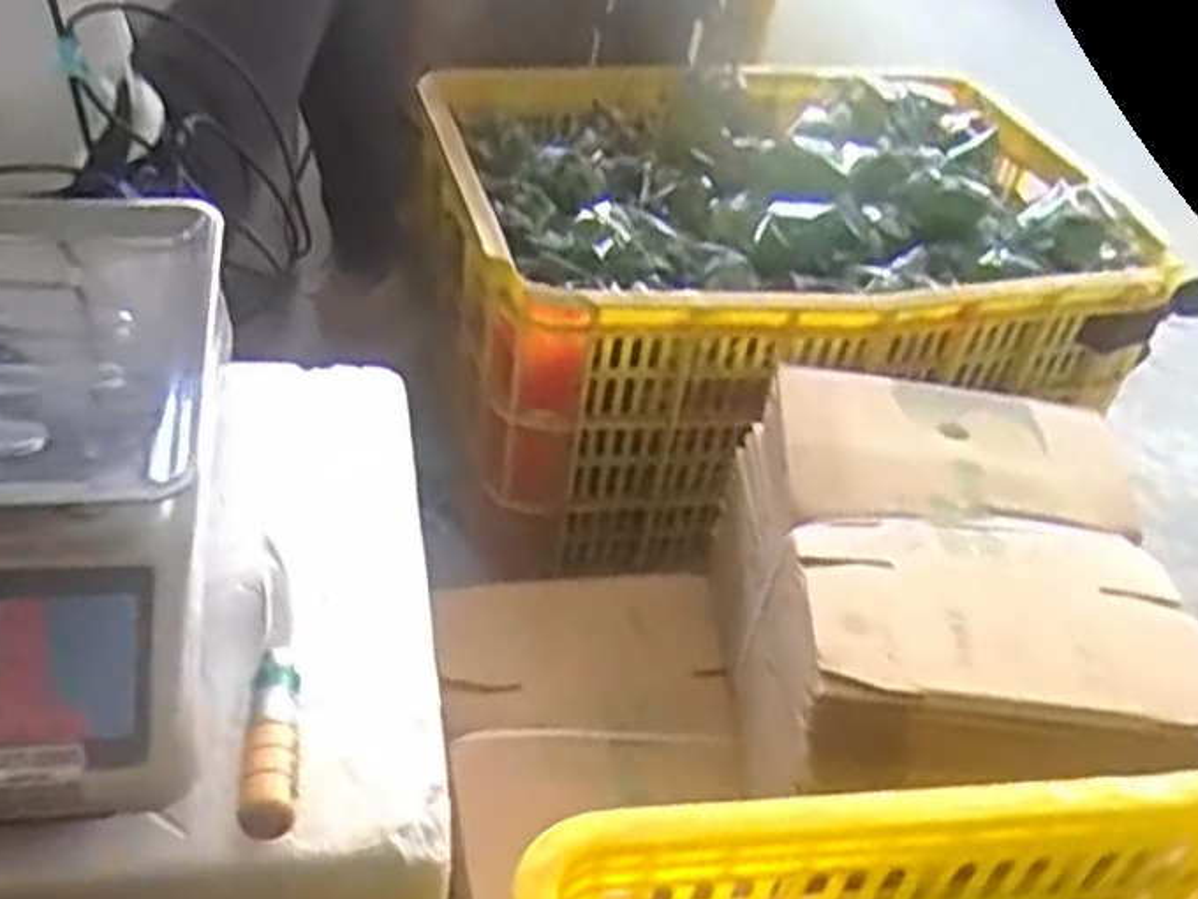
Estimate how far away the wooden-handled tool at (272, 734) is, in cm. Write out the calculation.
Opposite edges: (276, 649), (264, 841)
True size across the line of sight ≈ 8.5 cm
Size in pixels = √((276 − 264)² + (841 − 649)²) = 192 px
Focal length ≈ 1210 px
Depth = focal length × true size / size in pixels = 1210 × 8.5 / 192 = 53.6 cm
